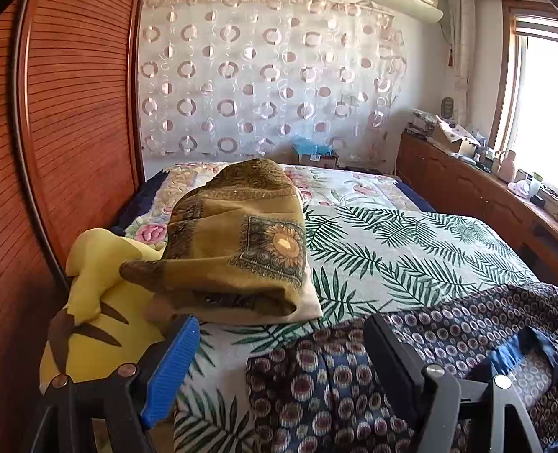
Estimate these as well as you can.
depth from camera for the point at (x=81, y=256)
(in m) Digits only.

0.357

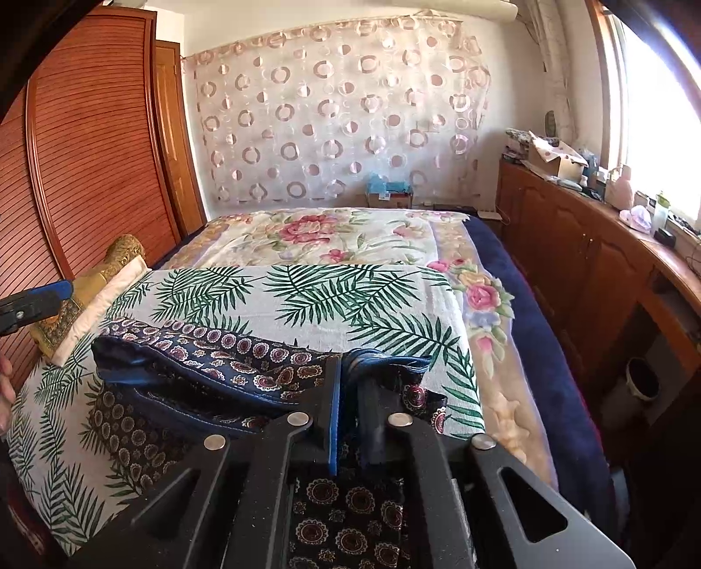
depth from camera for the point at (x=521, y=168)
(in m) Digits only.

1.352

